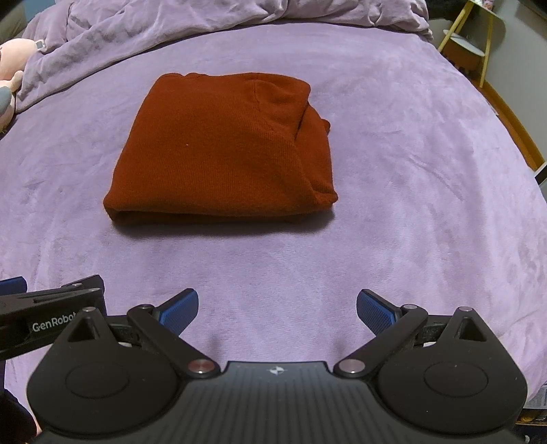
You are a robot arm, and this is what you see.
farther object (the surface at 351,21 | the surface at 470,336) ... The surface at 351,21
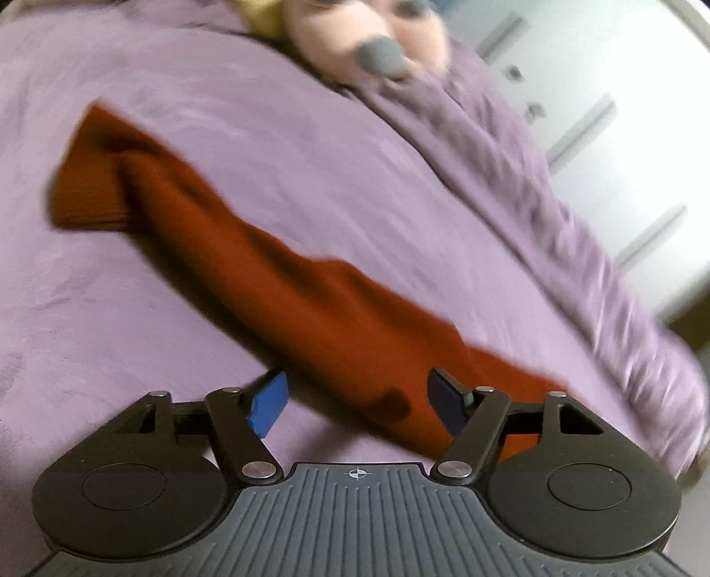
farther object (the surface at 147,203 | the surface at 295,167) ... The surface at 295,167
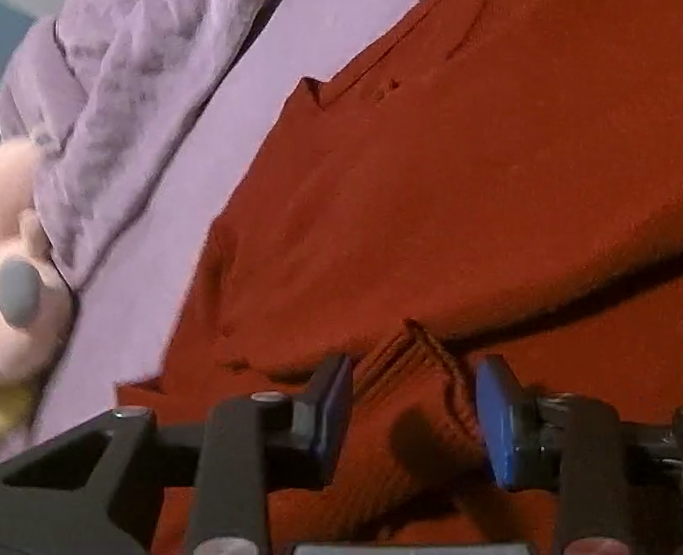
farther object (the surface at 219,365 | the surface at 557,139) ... The surface at 219,365
